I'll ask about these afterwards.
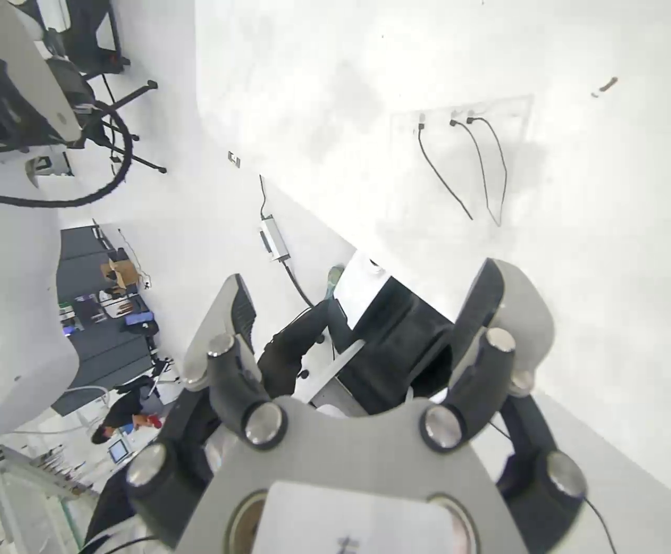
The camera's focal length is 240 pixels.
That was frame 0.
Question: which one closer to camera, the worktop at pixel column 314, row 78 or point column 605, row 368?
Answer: point column 605, row 368

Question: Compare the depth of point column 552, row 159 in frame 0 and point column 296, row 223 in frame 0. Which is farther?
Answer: point column 296, row 223 in frame 0

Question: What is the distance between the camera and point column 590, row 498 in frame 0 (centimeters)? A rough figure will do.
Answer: 87

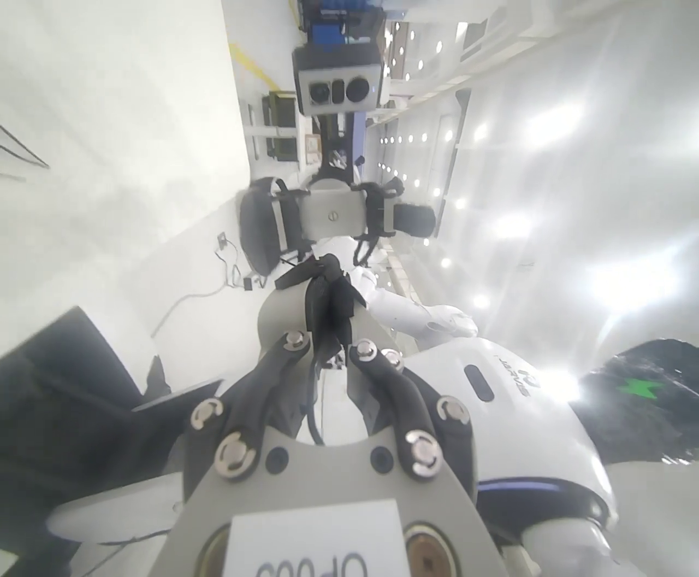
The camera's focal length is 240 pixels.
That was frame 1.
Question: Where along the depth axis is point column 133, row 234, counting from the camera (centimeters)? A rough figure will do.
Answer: 29

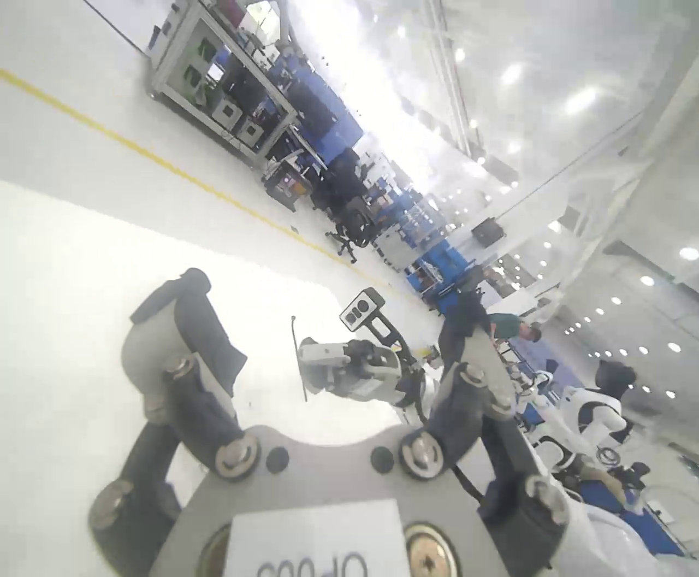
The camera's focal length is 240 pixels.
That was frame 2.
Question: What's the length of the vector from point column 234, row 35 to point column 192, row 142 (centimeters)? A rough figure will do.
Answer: 118

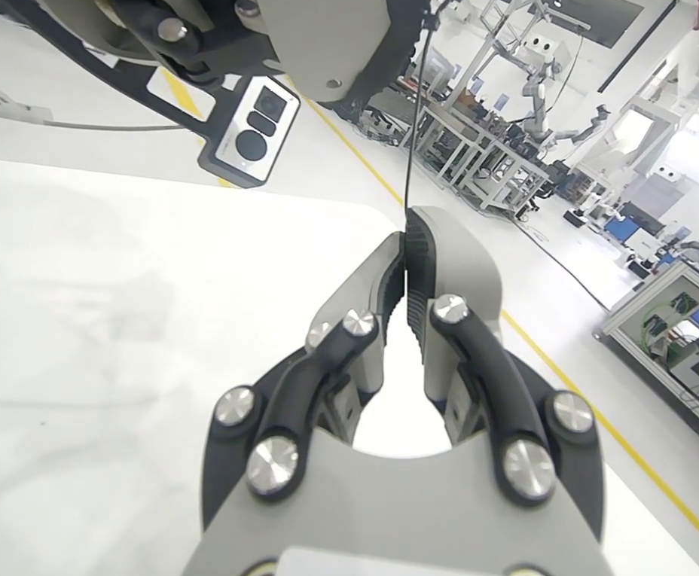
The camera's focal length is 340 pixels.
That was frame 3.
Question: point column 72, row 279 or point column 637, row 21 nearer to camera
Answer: point column 72, row 279

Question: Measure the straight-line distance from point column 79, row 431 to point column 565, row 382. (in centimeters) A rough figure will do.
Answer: 228

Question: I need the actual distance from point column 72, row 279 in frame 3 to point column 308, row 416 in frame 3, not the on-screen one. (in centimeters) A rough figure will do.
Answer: 32

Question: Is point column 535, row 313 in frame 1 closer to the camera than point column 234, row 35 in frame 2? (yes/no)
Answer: no

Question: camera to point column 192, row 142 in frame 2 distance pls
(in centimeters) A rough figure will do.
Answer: 241

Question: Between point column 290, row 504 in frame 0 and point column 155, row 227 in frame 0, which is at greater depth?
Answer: point column 155, row 227 in frame 0

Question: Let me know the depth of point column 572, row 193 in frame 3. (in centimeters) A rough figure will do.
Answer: 545

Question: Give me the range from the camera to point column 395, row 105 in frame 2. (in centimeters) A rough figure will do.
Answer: 569

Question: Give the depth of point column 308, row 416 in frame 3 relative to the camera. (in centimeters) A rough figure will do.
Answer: 7

